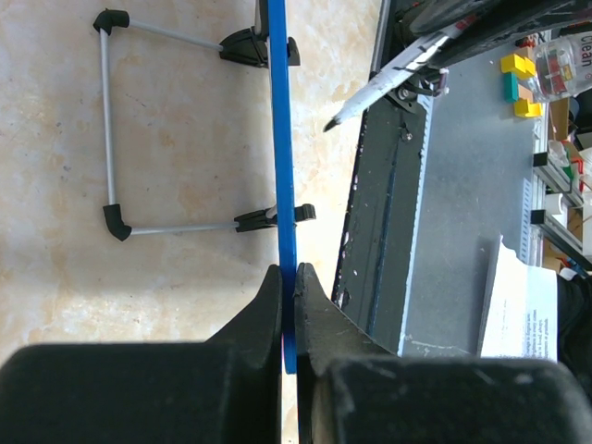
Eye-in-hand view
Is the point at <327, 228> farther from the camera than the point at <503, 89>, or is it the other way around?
the point at <503, 89>
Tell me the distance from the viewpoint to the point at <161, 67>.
approx. 0.30 m
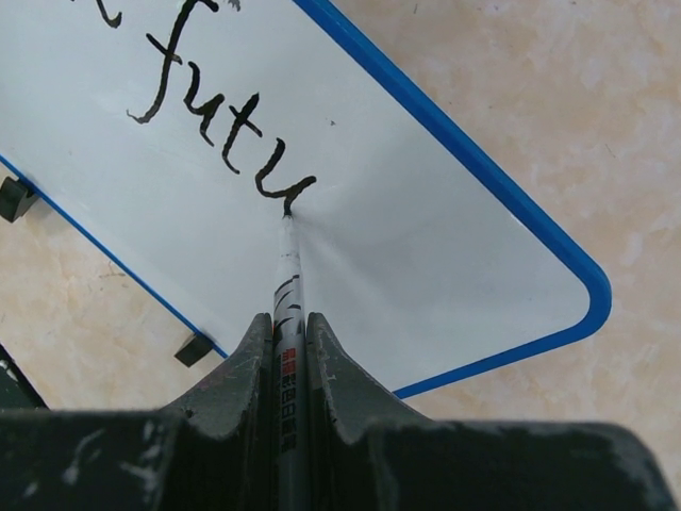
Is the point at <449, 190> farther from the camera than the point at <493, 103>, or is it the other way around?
the point at <493, 103>
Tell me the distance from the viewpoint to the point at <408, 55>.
approx. 0.32 m
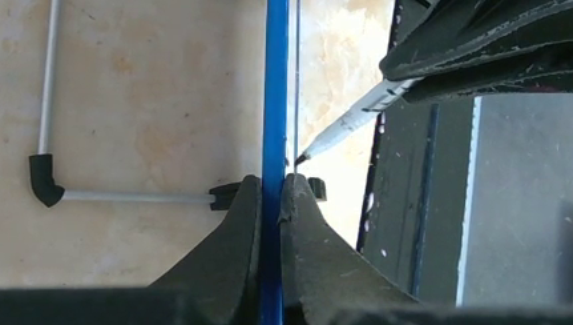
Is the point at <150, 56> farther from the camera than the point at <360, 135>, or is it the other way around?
the point at <360, 135>
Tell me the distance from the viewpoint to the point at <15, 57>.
approx. 0.27 m
